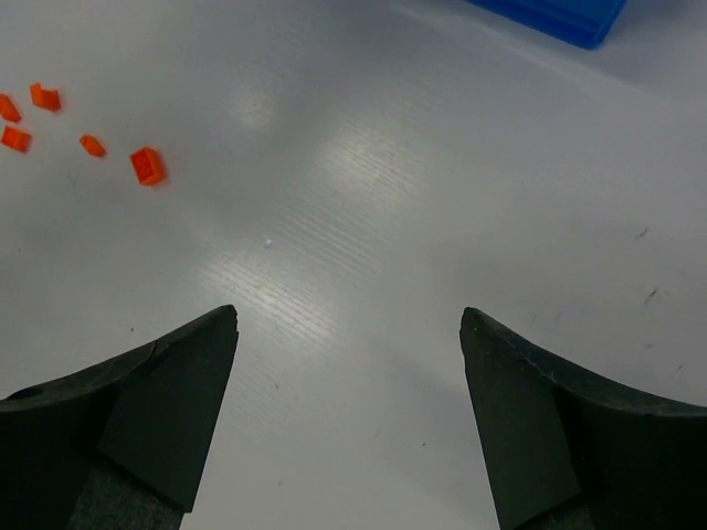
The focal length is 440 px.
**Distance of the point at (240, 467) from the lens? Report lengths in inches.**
12.2

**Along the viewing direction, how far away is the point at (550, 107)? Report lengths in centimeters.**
26.2

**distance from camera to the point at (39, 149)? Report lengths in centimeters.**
35.0

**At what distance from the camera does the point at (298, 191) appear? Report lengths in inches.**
11.8

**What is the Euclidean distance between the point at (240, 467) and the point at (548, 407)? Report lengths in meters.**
0.291

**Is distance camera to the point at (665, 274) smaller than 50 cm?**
Yes

